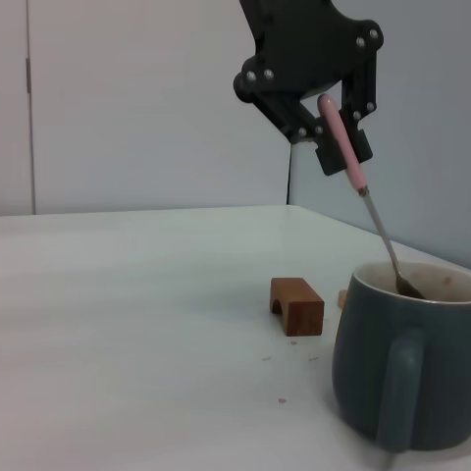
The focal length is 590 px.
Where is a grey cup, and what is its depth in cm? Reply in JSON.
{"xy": [415, 373], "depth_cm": 29.2}
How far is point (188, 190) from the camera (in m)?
0.93
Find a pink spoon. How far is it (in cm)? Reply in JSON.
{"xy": [356, 177], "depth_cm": 36.5}
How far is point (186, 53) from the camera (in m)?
0.87
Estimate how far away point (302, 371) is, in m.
0.42
